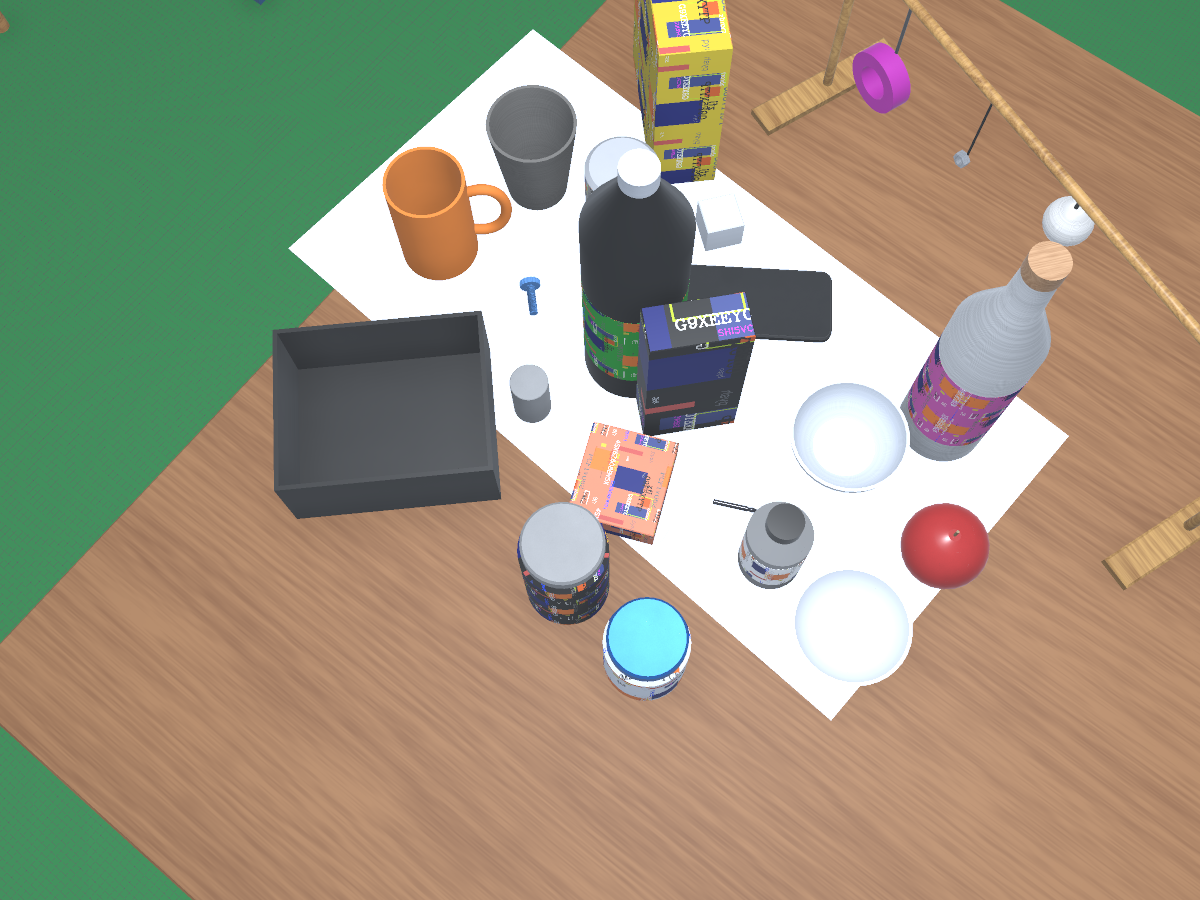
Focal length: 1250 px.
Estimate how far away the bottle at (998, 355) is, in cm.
93.4
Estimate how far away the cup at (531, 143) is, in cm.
115.9
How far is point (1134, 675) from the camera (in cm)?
104.9
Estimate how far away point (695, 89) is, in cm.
107.4
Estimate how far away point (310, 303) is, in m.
2.039
